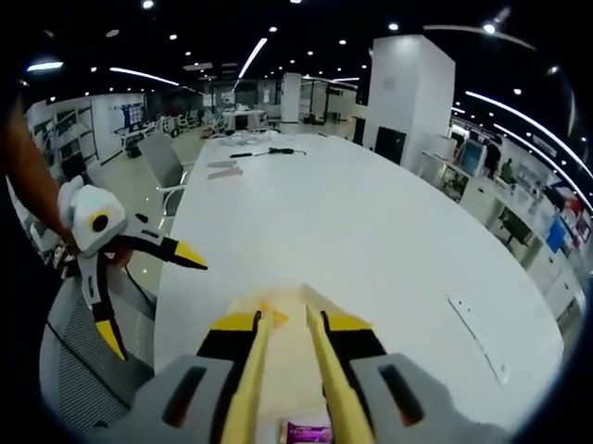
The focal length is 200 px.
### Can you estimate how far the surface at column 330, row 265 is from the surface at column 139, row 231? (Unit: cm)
34.8

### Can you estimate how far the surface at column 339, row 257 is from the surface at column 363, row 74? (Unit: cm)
371.3

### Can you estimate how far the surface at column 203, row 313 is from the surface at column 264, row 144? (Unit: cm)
112.7

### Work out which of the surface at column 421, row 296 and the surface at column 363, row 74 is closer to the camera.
surface at column 421, row 296

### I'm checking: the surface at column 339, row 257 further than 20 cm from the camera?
yep

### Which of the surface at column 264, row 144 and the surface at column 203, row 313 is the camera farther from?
surface at column 264, row 144

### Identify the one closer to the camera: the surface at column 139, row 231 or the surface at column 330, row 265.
surface at column 139, row 231

